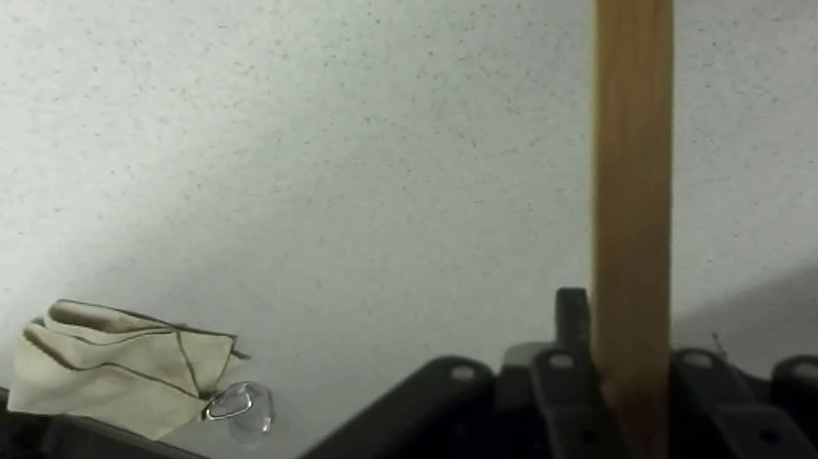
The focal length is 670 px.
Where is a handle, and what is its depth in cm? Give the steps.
Pixel: (634, 146)
Edges: (591, 194), (671, 194)
Span in the image = 671 − 591 = 80 px
True span ≈ 1.4 cm
Distance from the camera = focal length × true span ÷ span in the image = 670 × 1.4 ÷ 80 = 11.7 cm
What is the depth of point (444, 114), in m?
0.359
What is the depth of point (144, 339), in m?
0.530
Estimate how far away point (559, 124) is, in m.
0.365
